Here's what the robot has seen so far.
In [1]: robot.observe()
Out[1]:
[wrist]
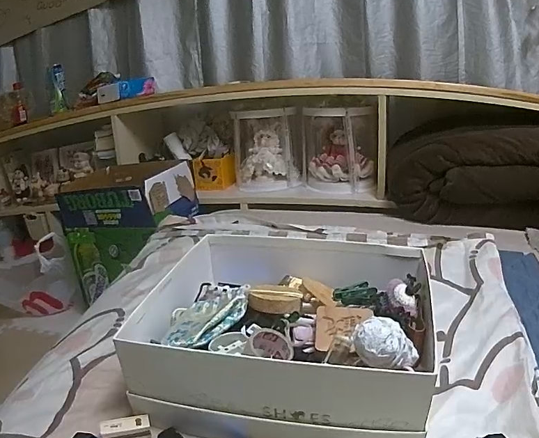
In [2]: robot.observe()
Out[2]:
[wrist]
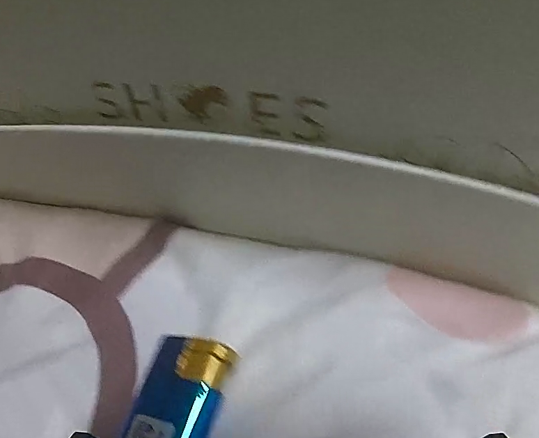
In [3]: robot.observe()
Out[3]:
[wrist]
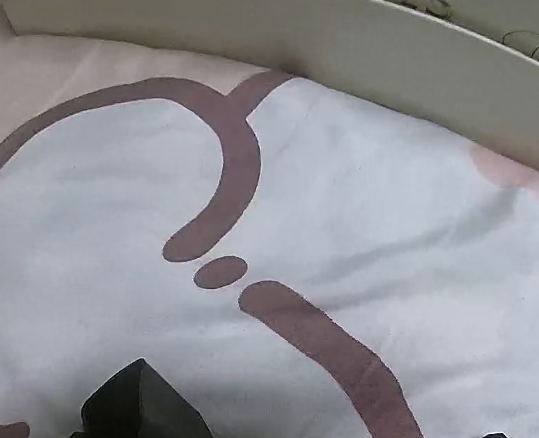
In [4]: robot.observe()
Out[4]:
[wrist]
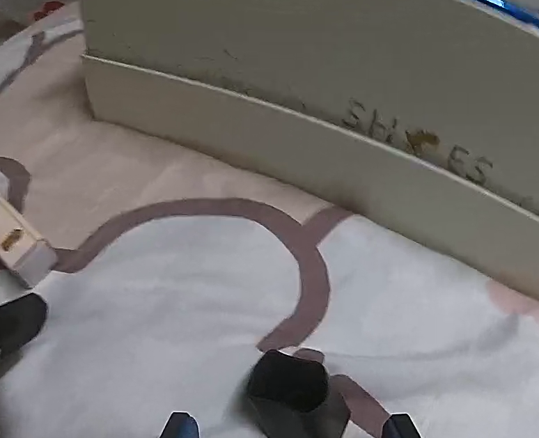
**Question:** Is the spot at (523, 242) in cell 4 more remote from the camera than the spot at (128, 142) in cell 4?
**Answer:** no

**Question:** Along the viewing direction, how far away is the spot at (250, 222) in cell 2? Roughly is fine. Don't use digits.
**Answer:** thirteen centimetres

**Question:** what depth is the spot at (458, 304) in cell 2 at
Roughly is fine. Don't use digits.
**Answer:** eleven centimetres

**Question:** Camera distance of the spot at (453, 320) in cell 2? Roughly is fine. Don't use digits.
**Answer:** eleven centimetres

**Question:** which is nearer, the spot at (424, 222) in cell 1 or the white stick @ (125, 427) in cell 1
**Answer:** the white stick @ (125, 427) in cell 1

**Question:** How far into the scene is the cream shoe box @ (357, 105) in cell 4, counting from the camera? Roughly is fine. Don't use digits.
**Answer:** seventeen centimetres

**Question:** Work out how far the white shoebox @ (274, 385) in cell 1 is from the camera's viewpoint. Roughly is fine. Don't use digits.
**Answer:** thirty-six centimetres

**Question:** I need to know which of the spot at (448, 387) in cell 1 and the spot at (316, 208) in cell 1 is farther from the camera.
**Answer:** the spot at (316, 208) in cell 1

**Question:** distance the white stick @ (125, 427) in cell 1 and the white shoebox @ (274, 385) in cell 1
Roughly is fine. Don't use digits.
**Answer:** eighteen centimetres

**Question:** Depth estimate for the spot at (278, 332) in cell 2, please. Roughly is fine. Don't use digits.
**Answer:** eleven centimetres

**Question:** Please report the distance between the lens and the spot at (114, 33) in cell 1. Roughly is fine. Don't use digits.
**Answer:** one hundred thirty-five centimetres

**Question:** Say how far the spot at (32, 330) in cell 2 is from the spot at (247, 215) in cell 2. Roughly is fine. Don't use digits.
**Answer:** eight centimetres

